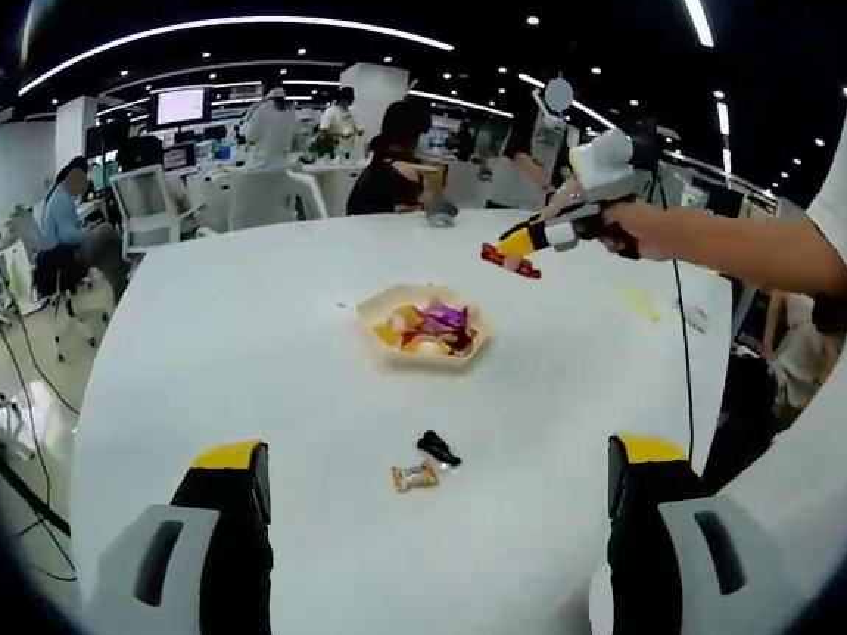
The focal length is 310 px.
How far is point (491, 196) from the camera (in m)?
1.604
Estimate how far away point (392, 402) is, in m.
0.358
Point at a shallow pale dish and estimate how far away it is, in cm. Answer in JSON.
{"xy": [376, 310], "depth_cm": 51.2}
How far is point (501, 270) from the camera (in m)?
0.767
